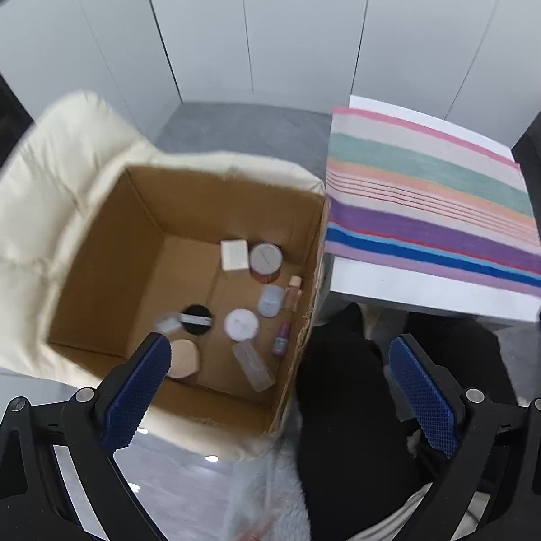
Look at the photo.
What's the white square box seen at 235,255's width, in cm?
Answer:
Close to 4.7 cm.
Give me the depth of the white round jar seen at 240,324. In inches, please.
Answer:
Roughly 18.0 in.
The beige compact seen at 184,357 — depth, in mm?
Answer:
420 mm.
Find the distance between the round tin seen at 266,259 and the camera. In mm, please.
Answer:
Roughly 453 mm.
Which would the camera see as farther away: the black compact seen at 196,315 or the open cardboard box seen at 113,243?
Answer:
The black compact, I'd say.
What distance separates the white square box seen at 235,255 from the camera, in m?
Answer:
0.460 m from the camera.
